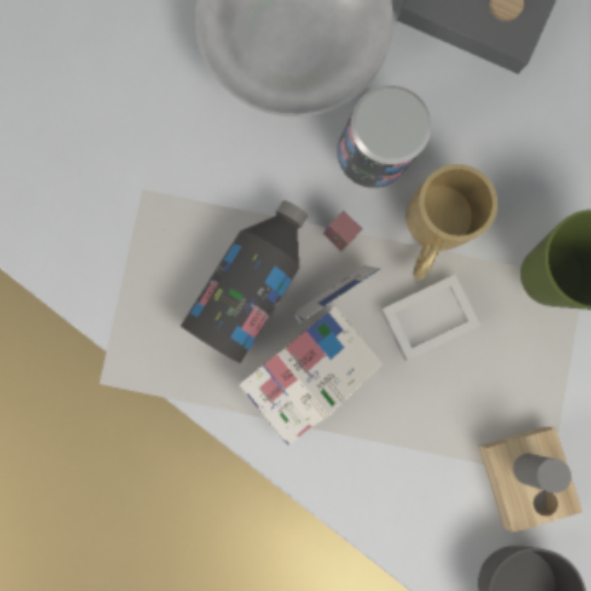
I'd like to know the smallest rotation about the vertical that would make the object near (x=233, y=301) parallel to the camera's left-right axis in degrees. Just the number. 59
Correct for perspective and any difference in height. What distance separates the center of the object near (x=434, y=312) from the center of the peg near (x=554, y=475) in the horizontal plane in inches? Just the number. 6.7
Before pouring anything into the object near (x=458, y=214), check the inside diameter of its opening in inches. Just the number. 2.5
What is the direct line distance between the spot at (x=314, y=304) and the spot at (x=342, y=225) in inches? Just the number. 3.3
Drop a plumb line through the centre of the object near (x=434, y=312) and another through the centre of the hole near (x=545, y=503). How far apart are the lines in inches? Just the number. 8.1
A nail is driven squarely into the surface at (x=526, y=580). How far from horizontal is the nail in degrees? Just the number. 90
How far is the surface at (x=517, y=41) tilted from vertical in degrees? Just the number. 90
